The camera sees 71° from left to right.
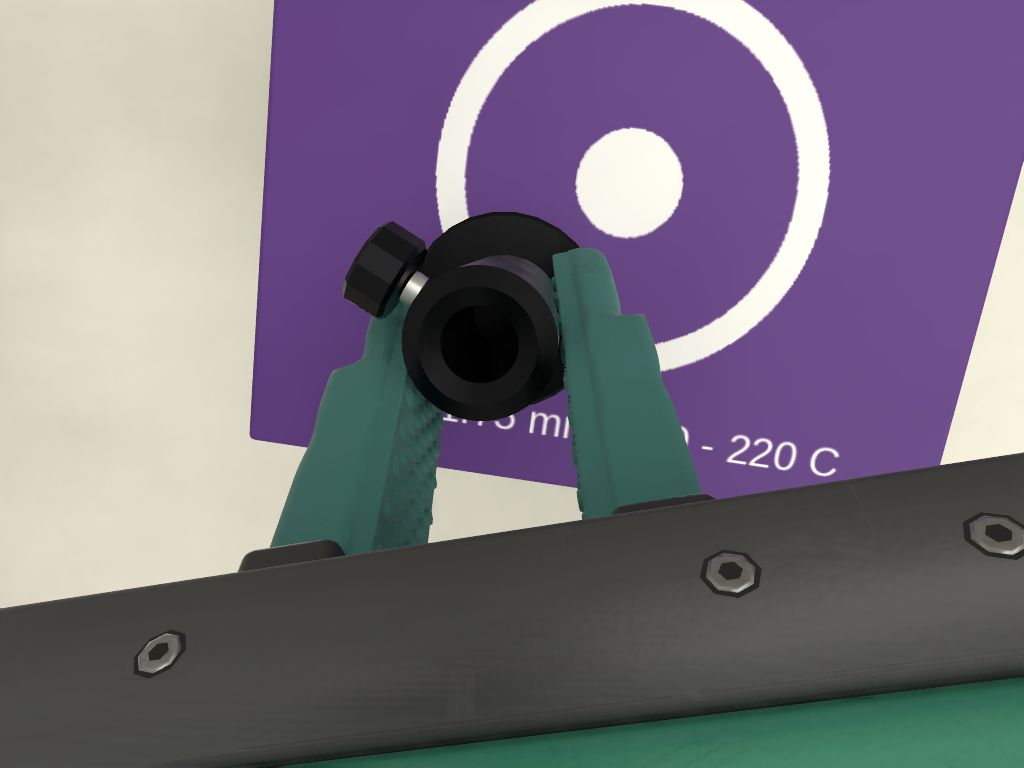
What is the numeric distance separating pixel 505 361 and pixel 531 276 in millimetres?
17

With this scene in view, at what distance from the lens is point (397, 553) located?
68mm

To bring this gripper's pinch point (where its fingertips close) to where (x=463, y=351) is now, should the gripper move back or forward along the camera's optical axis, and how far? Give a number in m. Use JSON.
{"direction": "back", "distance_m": 0.019}

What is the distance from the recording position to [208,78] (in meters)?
0.397

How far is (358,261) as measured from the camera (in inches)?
4.61

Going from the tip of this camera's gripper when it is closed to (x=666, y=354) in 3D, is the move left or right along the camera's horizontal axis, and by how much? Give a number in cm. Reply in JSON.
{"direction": "right", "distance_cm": 4.8}

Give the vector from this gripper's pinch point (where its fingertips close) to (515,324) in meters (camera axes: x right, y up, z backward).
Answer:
(0.003, -0.007, 0.038)

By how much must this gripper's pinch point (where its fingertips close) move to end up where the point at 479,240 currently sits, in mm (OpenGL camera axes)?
(-4, 15, -5)

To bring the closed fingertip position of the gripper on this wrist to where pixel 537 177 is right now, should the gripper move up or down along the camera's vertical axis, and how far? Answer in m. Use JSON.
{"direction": "up", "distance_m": 0.042}

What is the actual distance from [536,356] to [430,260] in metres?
0.055

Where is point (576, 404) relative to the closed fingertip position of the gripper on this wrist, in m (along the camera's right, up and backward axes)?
(0.012, -0.019, 0.049)

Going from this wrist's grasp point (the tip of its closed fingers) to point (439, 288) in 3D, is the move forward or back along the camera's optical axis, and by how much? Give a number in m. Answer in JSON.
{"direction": "back", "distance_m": 0.039}

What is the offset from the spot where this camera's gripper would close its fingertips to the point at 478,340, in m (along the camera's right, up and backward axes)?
(-0.004, -0.007, 0.001)

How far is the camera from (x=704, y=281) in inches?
8.13

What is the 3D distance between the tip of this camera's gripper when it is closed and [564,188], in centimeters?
6.7

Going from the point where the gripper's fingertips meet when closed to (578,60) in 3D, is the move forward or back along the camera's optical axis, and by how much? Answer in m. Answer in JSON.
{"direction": "forward", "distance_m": 0.045}

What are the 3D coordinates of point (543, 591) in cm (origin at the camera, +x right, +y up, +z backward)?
(0.3, -1.8, -6.1)

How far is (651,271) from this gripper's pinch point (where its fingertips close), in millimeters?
72

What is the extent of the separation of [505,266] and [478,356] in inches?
0.96

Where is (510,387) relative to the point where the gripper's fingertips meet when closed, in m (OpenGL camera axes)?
(0.003, -0.017, 0.037)
